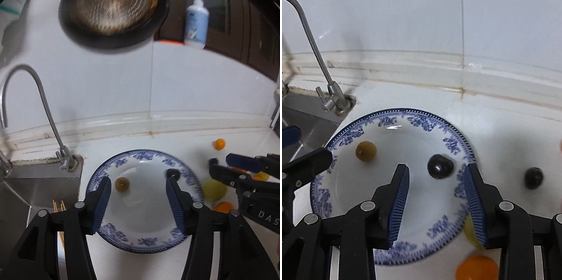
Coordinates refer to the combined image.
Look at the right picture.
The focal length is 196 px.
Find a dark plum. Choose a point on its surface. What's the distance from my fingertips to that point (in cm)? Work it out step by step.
Where the fingertips would meet: at (438, 170), depth ≈ 12.9 cm
Dark plum: at (440, 166), depth ≈ 21.2 cm
Forward = object depth - fingertip depth = 21.2 - 12.9 = 8.3 cm
Right of the fingertips ≈ 0.3 cm
Down from the fingertips ≈ 1.9 cm
Distance = sqrt(forward^2 + right^2 + down^2) = sqrt(8.3^2 + 0.3^2 + 1.9^2) = 8.5 cm
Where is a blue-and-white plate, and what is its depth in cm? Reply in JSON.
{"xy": [352, 186], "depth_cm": 22.2}
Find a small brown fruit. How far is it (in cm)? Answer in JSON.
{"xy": [366, 151], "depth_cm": 23.5}
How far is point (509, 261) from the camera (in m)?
0.046
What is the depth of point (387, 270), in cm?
15.2
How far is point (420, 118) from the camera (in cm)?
28.3
